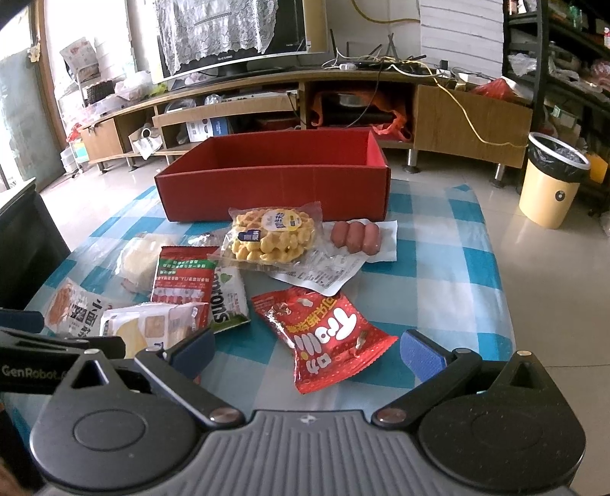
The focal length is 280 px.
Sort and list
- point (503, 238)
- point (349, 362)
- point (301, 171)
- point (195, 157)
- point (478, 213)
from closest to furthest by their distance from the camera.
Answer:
point (349, 362), point (301, 171), point (478, 213), point (195, 157), point (503, 238)

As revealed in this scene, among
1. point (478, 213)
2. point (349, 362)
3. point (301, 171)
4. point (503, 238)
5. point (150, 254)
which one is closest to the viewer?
point (349, 362)

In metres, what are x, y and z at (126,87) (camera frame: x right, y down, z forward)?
(-1.030, -1.013, 1.139)

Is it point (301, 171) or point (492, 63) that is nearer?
point (301, 171)

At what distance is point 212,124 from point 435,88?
35.90 inches

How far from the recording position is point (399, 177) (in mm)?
1003

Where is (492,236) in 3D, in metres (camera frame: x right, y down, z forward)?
(0.553, -0.085, 0.719)

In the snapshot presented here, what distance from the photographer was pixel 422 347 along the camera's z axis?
0.346ft

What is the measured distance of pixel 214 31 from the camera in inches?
35.27

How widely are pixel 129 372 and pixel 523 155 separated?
3.764 feet

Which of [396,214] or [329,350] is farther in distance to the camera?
[396,214]

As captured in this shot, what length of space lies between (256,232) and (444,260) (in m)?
0.19

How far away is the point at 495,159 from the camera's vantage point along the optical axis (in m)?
0.80

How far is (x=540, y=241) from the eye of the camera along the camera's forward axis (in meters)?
0.69

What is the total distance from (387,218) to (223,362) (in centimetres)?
24.7

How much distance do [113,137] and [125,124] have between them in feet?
0.34

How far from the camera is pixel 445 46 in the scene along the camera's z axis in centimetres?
84.9

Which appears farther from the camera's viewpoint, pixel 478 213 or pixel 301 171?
pixel 478 213

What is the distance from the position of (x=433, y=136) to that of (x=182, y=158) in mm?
826

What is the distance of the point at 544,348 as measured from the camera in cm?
43.6

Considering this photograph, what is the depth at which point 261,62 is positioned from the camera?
1101 mm

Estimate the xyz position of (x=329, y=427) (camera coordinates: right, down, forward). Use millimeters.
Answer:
(5, 34, 53)

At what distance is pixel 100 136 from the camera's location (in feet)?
4.12
